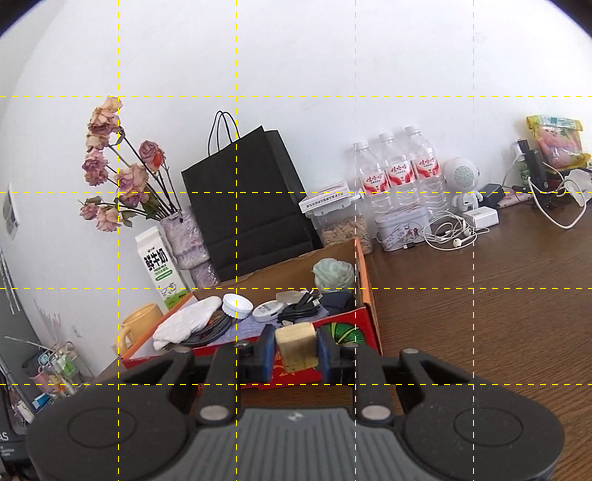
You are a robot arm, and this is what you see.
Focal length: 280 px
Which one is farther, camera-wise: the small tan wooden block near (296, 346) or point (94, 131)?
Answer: Point (94, 131) sits farther back.
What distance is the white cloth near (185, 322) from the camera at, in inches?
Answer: 13.4 inches.
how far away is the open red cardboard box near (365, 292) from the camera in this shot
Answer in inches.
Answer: 9.5 inches, roughly.
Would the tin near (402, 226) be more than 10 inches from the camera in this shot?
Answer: Yes.
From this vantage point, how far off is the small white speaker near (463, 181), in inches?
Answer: The small white speaker near (463, 181) sits about 19.3 inches away.
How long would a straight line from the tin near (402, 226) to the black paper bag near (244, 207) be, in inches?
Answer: Best guess: 13.2 inches.
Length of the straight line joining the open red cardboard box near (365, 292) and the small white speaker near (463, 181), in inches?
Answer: About 17.3 inches, straight-line.
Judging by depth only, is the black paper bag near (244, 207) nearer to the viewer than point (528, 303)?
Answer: No.
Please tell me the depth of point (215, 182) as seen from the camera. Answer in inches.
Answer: Roughly 23.4 inches.
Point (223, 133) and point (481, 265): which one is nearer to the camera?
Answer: Pretty sure it's point (481, 265).
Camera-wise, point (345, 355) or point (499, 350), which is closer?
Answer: Point (345, 355) sits closer.
